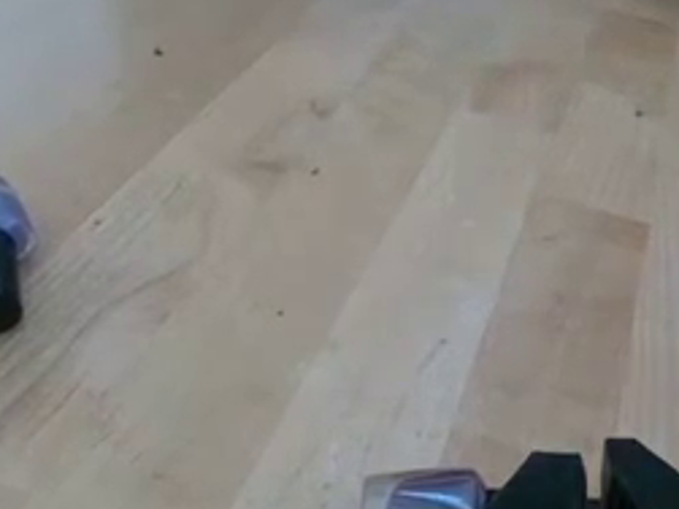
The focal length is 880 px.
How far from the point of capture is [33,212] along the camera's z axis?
323 mm

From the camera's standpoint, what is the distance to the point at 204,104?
0.39 meters

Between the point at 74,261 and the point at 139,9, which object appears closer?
the point at 74,261

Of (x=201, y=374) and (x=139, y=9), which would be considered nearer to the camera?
(x=201, y=374)

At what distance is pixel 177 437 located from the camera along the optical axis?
9.76 inches

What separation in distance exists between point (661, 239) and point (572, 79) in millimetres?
132

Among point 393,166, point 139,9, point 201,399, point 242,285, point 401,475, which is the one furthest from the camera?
point 139,9

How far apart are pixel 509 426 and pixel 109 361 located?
11.8 cm

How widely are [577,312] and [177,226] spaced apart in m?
0.14

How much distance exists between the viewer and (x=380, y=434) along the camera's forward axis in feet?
0.82

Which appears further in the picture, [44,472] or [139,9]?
[139,9]

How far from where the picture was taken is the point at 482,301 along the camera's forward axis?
0.30 meters

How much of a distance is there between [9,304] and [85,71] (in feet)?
0.52

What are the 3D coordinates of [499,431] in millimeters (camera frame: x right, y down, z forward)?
(47, 52, 253)

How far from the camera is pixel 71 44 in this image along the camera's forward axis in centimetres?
41.9

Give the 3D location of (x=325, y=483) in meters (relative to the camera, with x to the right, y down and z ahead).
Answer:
(-0.003, 0.062, 0.238)

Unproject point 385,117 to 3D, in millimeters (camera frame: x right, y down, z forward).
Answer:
(22, -59, 392)

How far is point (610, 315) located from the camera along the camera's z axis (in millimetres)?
297

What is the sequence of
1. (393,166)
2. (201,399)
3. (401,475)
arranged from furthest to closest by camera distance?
(393,166), (201,399), (401,475)

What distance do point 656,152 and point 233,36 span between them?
20.6 cm

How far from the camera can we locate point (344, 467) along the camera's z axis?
24.2 cm

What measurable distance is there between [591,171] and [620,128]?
0.04 meters

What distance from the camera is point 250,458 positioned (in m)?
0.24
